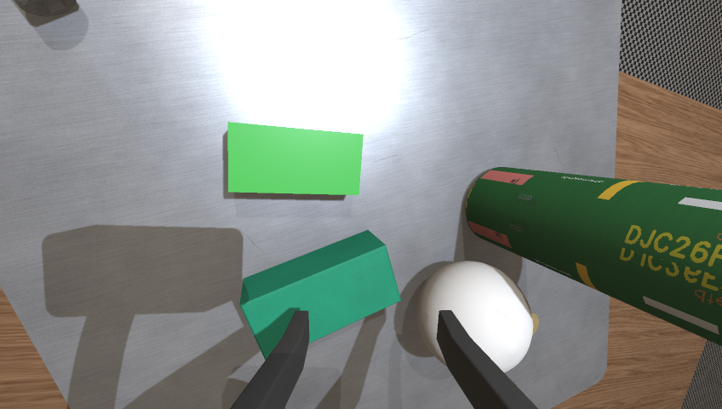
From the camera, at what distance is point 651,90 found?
243mm

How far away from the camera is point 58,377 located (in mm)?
152

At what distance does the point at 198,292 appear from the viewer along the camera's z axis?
0.16m

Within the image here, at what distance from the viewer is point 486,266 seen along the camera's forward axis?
0.585ft

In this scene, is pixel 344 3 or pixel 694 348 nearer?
pixel 344 3

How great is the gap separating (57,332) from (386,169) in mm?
191

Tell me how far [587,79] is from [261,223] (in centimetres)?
25.1

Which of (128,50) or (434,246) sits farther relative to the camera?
(434,246)

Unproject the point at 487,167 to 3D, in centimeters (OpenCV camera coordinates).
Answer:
(8.8, -2.6, 20.7)

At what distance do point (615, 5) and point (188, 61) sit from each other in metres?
0.28

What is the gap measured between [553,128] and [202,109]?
0.759 feet

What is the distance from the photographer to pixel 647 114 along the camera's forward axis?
0.25 metres

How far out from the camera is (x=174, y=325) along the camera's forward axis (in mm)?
164

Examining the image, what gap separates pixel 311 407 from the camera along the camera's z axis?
202 mm

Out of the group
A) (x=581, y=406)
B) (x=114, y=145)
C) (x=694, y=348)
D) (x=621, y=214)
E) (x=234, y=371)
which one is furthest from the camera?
(x=694, y=348)

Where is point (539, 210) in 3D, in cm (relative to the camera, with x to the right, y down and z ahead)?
(9.0, 0.3, 14.9)

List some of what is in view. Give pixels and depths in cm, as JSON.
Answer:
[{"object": "block", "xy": [320, 289], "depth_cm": 15.2}, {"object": "ball", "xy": [478, 310], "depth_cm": 15.5}, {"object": "can", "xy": [612, 238], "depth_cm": 11.7}]

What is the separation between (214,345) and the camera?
0.17 meters
